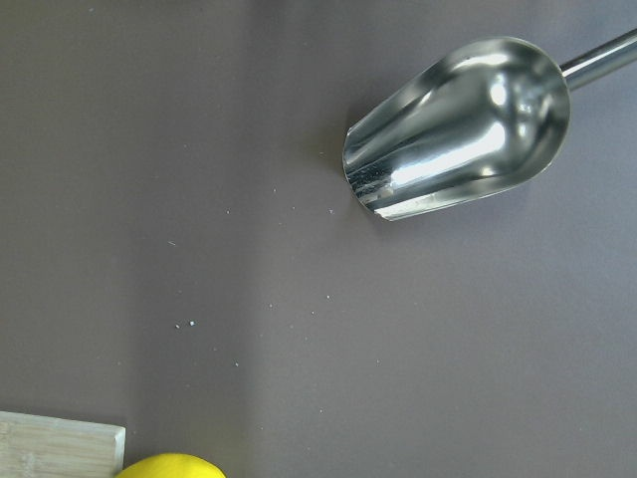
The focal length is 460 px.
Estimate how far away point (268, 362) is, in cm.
34.4
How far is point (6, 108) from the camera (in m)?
0.329
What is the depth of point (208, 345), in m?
0.343
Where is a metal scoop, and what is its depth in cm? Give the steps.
Position in the image: (458, 125)
Opposite edges: (461, 48), (530, 177)
Span in the image = sqrt((530 - 461)**2 + (177 - 48)**2) = 146 px
True span ~ 9.5 cm
Distance from the camera = focal length * true span / span in the image = 460 * 9.5 / 146 = 29.9 cm
